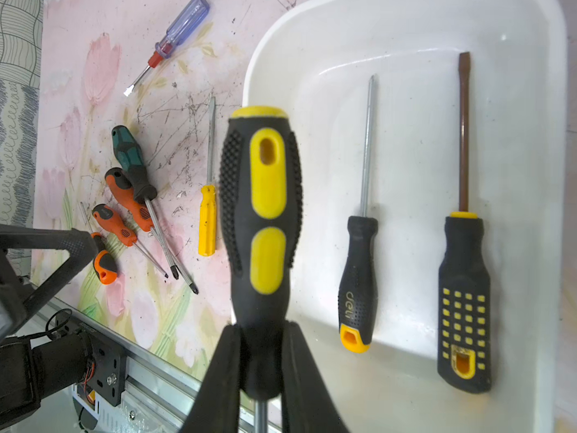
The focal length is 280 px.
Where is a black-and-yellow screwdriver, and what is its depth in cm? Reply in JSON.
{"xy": [465, 283], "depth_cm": 16.0}
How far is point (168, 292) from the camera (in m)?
0.340
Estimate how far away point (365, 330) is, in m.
0.187
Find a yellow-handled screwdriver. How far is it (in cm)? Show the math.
Location: (208, 211)
Edge pixels: (206, 256), (213, 96)
Apparent size = sqrt((213 - 206)**2 + (256 - 96)**2) = 160 px
True size ~ 16.3 cm
Distance = focal length * true size / apparent size = 280 * 16.3 / 160 = 28.5 cm
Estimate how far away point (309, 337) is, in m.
0.227
